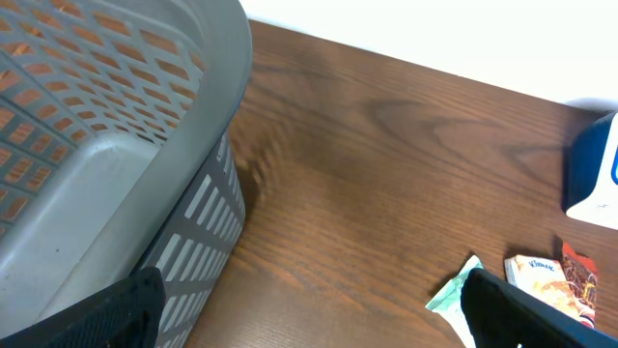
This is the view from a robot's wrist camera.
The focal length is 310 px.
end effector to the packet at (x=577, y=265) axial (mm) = 198
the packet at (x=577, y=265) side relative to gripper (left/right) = right
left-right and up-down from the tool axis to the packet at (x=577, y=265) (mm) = 300 to the right and 172 down
